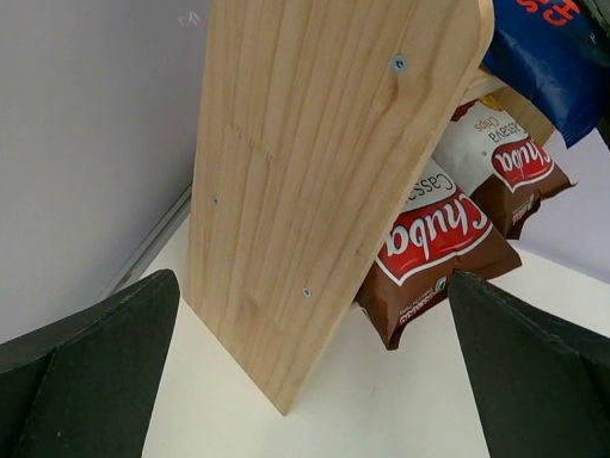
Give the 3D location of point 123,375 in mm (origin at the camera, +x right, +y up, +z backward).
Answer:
(-42, -34, -109)

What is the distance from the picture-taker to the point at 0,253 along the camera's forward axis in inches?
16.09

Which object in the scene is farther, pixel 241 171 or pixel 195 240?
pixel 195 240

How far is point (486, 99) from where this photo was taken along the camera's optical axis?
1.810 feet

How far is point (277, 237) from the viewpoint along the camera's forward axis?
0.401 meters

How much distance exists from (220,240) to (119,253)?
0.228m

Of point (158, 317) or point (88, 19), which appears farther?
point (88, 19)

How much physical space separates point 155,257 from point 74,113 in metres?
0.266

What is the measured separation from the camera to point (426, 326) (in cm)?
67.1

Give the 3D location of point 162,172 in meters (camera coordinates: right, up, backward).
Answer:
(-0.200, 0.080, -0.662)

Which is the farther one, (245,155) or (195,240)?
(195,240)

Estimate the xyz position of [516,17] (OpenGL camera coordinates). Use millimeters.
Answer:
(115, 116, -246)

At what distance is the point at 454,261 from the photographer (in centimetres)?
39.7

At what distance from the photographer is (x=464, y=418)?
0.585 meters

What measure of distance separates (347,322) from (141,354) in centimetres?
54.4

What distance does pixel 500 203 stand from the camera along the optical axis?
1.564 ft

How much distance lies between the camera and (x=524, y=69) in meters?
0.245

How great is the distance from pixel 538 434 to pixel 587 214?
2.680 feet

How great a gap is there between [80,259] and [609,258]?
857 mm

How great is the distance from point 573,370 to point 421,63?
197mm

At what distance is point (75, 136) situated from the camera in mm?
443

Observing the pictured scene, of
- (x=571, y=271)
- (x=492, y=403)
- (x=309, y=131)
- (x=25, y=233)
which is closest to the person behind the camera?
(x=492, y=403)

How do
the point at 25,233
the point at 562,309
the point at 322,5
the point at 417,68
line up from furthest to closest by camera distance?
the point at 562,309, the point at 25,233, the point at 322,5, the point at 417,68
